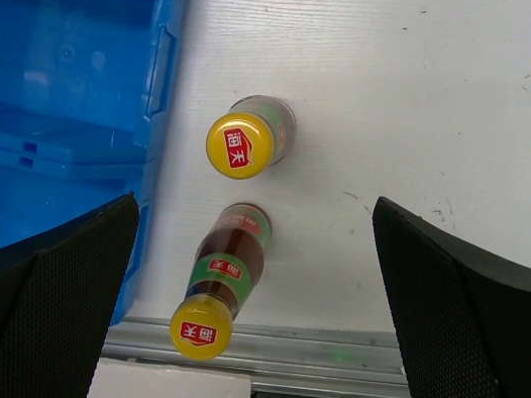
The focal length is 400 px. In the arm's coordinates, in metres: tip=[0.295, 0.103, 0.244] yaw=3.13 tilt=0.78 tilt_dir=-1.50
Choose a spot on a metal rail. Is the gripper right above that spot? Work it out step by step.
Metal rail: pixel (351, 347)
Spot straight below the gripper: (284, 152)
Offset right in the picture ≈ 0.073 m
Offset up in the picture ≈ -0.207 m
Picture right, in the arm's axes = (cos(yaw), sin(yaw)) = (cos(3.13), sin(3.13)) = (-1.000, 0.012)
Picture up, in the arm's axes = (-sin(yaw), cos(yaw)) = (-0.012, -1.000)
Move = offset right * picture right + offset up * picture up = 0.073 * (-1.000, 0.012) + (-0.207) * (-0.012, -1.000) = (-0.071, 0.208) m
Goal = tip + move = (0.295, 0.103) + (-0.071, 0.208) = (0.224, 0.311) m
Distance to move = sqrt((-0.071)^2 + 0.208^2) = 0.220 m
Lined up (within 0.02 m)? 0.220 >= 0.02, so no
